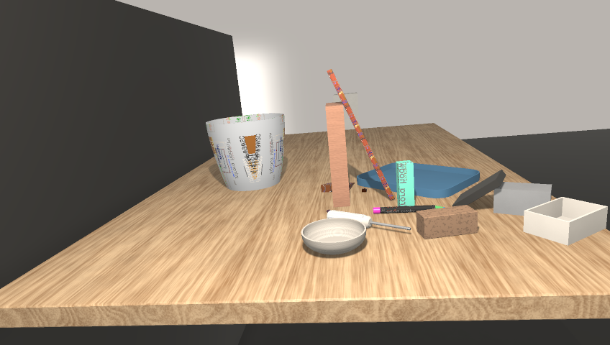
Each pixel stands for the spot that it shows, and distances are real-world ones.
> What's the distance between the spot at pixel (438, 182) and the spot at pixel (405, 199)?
15.9 cm.
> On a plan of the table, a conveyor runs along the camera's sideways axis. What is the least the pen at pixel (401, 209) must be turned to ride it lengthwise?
8 deg.
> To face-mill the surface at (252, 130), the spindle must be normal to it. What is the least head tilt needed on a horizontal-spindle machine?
4 deg.
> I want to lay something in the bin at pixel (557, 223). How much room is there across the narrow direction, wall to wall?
5.3 cm.
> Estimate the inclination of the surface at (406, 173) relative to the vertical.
0 deg.
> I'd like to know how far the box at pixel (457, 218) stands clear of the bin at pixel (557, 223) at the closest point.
5.9 cm.
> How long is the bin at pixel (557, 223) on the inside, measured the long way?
8.0 cm.
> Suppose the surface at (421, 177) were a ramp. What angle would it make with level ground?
0 deg.
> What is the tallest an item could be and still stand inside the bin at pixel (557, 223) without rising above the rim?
2.8 cm.
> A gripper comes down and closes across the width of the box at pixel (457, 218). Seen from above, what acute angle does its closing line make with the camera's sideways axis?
86 deg.
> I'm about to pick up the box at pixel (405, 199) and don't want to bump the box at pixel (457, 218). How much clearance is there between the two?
9.7 cm.
